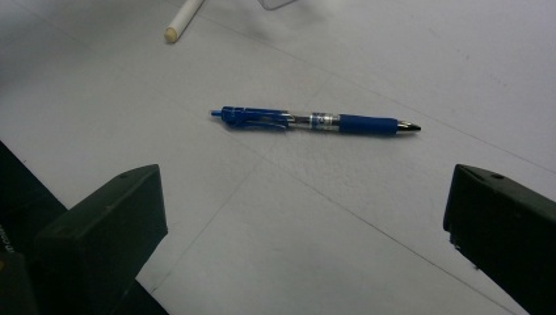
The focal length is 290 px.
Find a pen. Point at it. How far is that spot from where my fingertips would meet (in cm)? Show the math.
Where the fingertips would meet: at (300, 173), depth ≈ 11.2 cm
Pen: at (241, 118), depth ≈ 20.9 cm
Ahead = object depth - fingertip depth = 20.9 - 11.2 = 9.7 cm
Right of the fingertips ≈ -3.5 cm
Down from the fingertips ≈ -3.5 cm
Straight-line distance = √(ahead² + right² + down²) = √(9.7² + (-3.5)² + (-3.5)²) = 10.9 cm
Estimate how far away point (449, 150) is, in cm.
19.2
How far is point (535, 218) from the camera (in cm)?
6.5
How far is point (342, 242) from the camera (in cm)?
17.0
